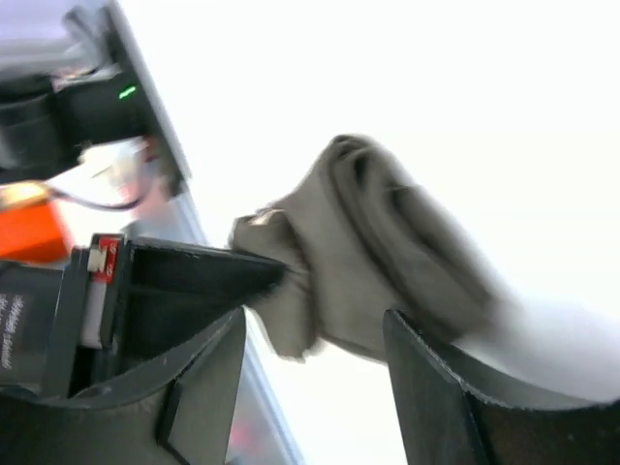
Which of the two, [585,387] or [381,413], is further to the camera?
[381,413]

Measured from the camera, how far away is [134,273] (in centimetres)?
18.1

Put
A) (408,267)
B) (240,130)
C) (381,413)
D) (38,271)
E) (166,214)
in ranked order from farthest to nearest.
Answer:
(166,214)
(240,130)
(381,413)
(38,271)
(408,267)

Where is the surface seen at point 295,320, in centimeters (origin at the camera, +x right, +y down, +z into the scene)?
(-1.1, 4.2, 19.9)

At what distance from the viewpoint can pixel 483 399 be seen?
6.3 centimetres

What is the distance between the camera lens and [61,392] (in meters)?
0.16

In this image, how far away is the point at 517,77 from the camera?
0.10m

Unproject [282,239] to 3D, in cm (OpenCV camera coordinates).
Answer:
(-1.8, 0.1, 19.1)

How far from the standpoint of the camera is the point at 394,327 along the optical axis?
12.8cm

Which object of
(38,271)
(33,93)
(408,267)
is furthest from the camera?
(33,93)

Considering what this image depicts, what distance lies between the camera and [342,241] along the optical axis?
0.515 ft

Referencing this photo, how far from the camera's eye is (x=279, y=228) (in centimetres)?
18.9

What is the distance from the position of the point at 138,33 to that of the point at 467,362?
0.40 m

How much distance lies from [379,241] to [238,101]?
14.1 cm

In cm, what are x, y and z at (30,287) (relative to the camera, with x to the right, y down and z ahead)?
(-13.3, 2.2, 17.4)

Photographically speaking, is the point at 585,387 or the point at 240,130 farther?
the point at 240,130

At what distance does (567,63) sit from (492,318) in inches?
3.09

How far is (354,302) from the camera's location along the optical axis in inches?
6.47

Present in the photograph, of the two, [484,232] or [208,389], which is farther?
[484,232]

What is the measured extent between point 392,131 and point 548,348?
87 mm

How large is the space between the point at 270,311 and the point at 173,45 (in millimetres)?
220

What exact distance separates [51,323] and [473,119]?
0.625 feet

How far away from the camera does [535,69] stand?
91 mm
